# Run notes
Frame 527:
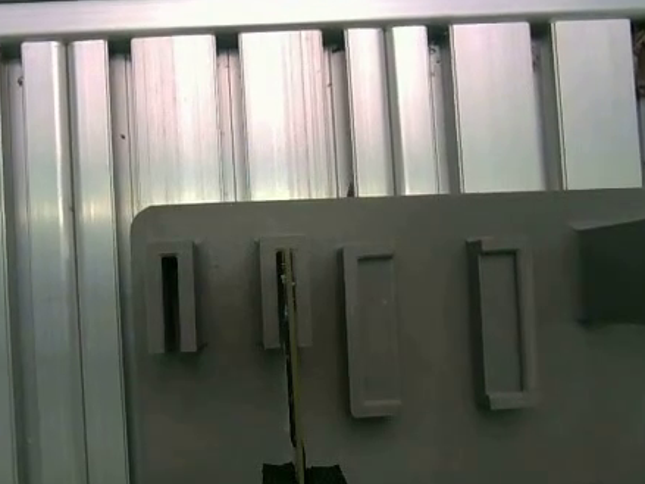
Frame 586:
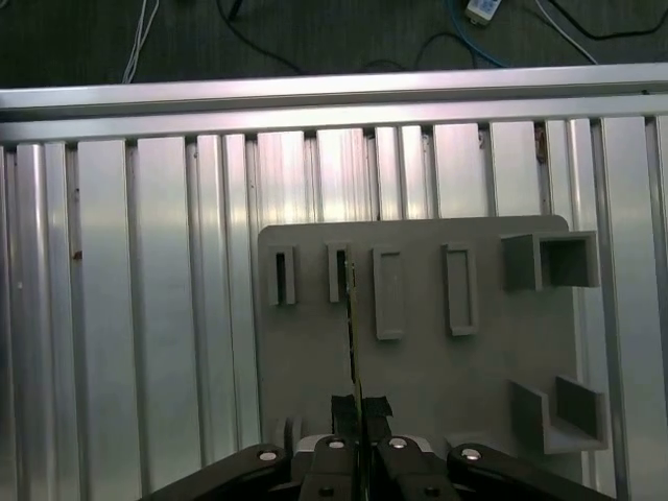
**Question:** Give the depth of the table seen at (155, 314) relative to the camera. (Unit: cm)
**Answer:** Around 27.1 cm.

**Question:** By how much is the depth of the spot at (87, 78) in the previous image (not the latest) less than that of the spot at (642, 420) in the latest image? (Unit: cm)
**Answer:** 7.1 cm.

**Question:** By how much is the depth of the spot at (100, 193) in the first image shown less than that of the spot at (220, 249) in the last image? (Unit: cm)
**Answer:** 6.8 cm.

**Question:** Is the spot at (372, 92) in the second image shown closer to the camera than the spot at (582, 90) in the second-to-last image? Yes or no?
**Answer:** No.

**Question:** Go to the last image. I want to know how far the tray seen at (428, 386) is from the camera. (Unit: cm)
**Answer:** Around 26.8 cm.

